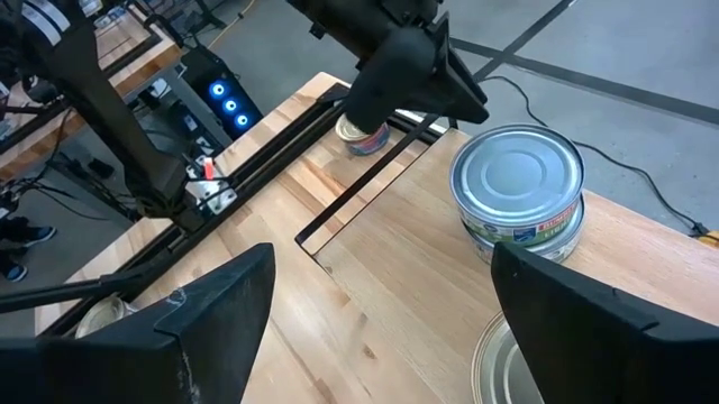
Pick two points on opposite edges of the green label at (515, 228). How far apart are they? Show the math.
Physical size ≈ 6.0 cm
Edge pixels: (469, 229), (564, 228)
Size in pixels = √((564 − 469)² + (229 − 228)²) = 95 px
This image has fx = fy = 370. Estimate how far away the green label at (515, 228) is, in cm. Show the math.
Depth = focal length × physical size / size in pixels = 370 × 6.0 / 95 = 23.4 cm
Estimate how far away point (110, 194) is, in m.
1.636
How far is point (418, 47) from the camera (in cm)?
20.5
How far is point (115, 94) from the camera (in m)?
0.453
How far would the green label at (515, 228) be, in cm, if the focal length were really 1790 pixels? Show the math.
Depth = focal length × physical size / size in pixels = 1790 × 6.0 / 95 = 113.1 cm
